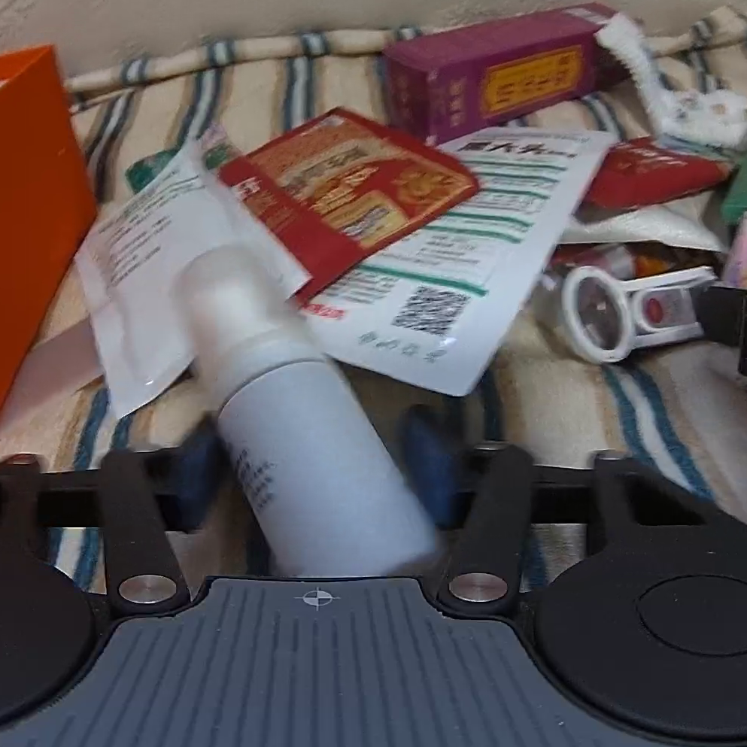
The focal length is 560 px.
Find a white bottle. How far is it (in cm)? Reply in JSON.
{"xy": [290, 420], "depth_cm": 11.8}
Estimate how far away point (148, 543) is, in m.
0.072
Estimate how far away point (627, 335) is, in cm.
17.5
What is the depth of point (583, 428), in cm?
15.9
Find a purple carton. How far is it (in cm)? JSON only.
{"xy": [501, 80], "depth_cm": 25.6}
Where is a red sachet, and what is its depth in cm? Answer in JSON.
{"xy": [350, 186], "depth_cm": 22.5}
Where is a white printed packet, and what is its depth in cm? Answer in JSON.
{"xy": [478, 262], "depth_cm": 17.6}
